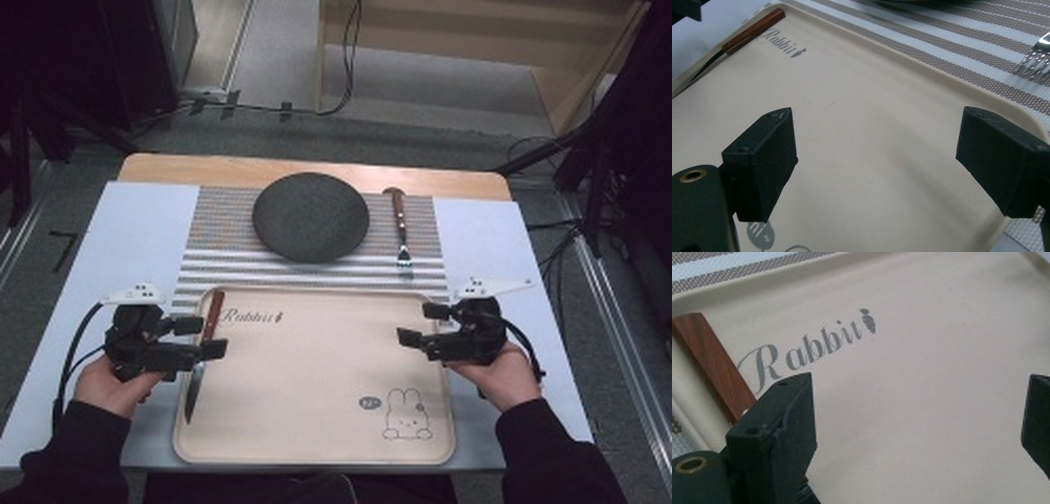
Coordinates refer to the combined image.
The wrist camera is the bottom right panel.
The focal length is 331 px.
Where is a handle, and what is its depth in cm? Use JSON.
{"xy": [710, 363], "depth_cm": 14.6}
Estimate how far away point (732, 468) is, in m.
0.07
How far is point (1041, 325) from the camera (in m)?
0.31
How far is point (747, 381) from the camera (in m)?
0.16
